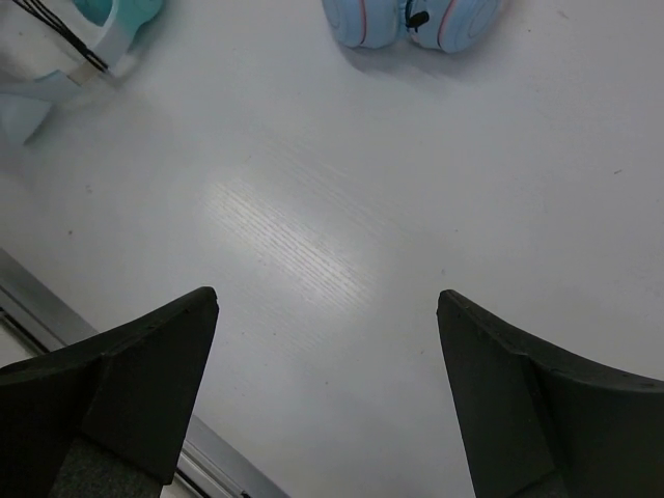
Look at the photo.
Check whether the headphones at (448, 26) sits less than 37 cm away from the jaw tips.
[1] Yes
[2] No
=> 1
